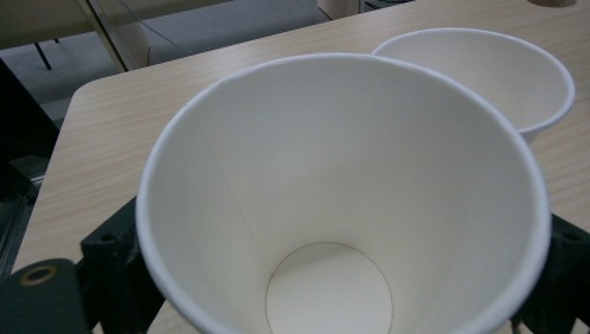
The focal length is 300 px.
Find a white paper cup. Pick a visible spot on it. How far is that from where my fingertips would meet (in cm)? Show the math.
Where the fingertips would meet: at (322, 184), depth ≈ 11.2 cm
White paper cup: at (503, 66), depth ≈ 13.5 cm
Ahead = object depth - fingertip depth = 13.5 - 11.2 = 2.3 cm
Right of the fingertips ≈ 8.4 cm
Down from the fingertips ≈ -5.2 cm
Total distance = sqrt(ahead^2 + right^2 + down^2) = sqrt(2.3^2 + 8.4^2 + (-5.2)^2) = 10.1 cm
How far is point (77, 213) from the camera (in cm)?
20.7
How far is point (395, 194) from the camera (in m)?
0.108
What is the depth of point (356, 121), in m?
0.101
